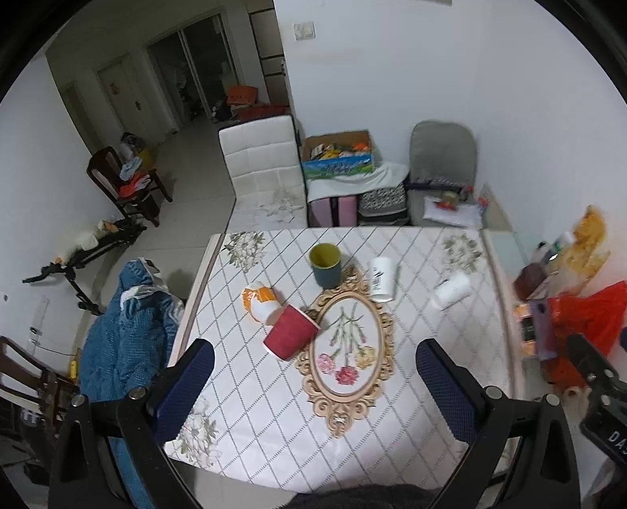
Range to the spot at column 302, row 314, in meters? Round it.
0.49

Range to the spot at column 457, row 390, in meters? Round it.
0.07

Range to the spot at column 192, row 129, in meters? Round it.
3.70

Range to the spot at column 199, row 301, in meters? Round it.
0.64

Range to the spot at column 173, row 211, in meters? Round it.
2.21

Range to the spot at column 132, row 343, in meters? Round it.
0.80

